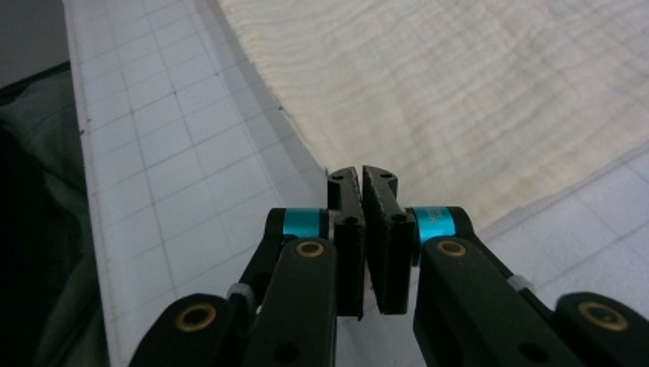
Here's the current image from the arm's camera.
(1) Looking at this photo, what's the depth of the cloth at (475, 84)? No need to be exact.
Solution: 15 cm
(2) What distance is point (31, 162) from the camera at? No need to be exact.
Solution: 26 cm
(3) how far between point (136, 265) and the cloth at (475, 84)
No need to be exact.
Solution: 16 cm
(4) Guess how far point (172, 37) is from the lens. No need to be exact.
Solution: 19 cm
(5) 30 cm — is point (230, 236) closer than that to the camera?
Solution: Yes
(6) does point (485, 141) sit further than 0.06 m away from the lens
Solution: Yes
